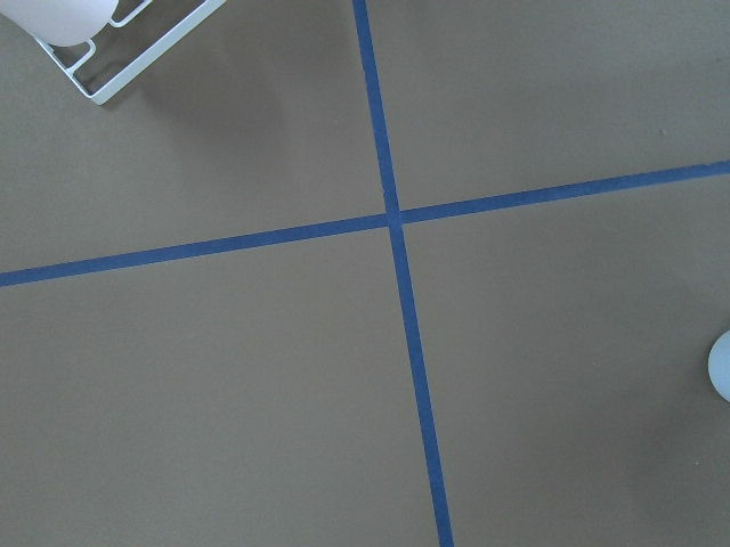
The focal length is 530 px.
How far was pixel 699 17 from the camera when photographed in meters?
0.394

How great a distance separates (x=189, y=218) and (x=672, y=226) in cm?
35.3

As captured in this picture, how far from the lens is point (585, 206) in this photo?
38.8 centimetres

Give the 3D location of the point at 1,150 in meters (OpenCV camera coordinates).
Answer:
(-0.272, -0.094, 0.395)

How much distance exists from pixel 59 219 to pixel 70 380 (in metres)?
0.119

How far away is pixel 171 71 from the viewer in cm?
39.7

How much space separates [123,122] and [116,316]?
0.473 feet

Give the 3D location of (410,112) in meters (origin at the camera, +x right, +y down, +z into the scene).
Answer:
(0.033, -0.122, 0.393)

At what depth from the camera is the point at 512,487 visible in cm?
37.8

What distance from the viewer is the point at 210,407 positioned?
0.383 m

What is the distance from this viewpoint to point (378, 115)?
15.47 inches

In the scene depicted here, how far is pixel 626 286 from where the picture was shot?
38.4 centimetres

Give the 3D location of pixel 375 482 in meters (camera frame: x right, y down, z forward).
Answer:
(0.007, 0.147, 0.379)

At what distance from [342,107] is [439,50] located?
0.084 m

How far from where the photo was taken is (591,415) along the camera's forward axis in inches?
14.95

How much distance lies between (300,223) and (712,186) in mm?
303

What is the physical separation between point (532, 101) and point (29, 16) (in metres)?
0.326

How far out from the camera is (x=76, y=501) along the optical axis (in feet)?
1.249
